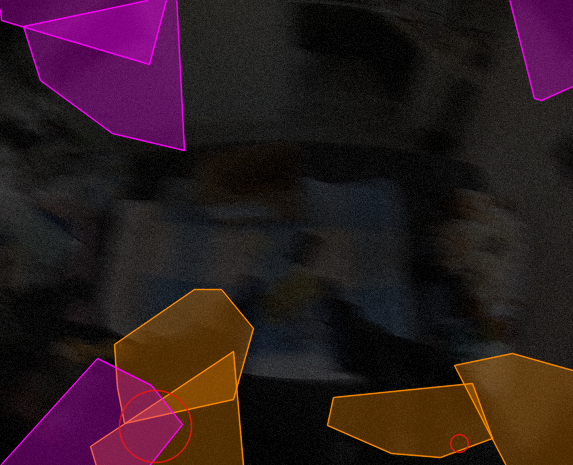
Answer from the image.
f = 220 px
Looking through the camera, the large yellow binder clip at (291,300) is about 10.2 cm away.
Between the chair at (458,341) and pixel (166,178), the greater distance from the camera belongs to pixel (166,178).
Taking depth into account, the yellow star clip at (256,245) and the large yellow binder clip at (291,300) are 35.7 cm apart.
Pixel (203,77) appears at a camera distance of 127.0 cm.
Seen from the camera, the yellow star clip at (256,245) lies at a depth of 45.3 cm.
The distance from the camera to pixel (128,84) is 121.3 cm.
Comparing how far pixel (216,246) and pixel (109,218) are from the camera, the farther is pixel (109,218).
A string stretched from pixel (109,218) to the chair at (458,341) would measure 103.3 cm.
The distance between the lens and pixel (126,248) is 50.8 cm.
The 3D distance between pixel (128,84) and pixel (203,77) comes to 75.0 cm.
